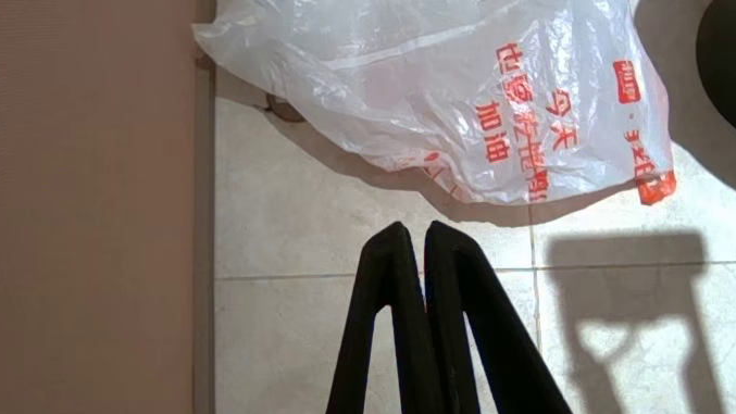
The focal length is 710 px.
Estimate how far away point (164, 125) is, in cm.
57.1
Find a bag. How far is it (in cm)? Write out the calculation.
Pixel: (428, 21)
Edge pixels: (198, 41), (638, 41)
Size in the image = 638 − 198 = 440 px
Actual size ≈ 37.7 cm
Depth = focal length × actual size / size in the image = 710 × 37.7 / 440 = 60.8 cm
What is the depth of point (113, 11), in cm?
48.2
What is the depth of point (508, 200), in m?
0.604
